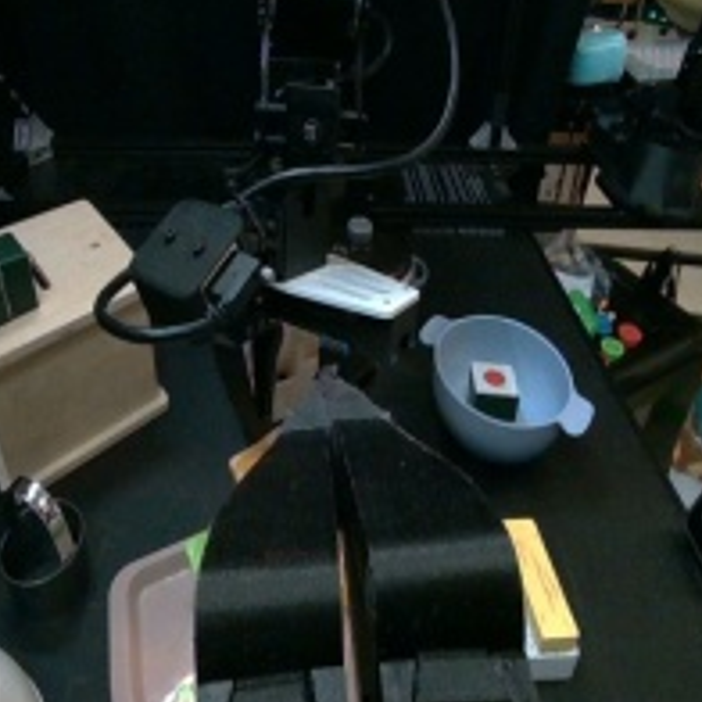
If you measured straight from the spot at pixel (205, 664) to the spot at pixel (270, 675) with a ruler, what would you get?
0.8 centimetres
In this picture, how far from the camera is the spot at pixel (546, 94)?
86.7 centimetres
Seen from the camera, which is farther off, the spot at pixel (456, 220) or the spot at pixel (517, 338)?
the spot at pixel (456, 220)
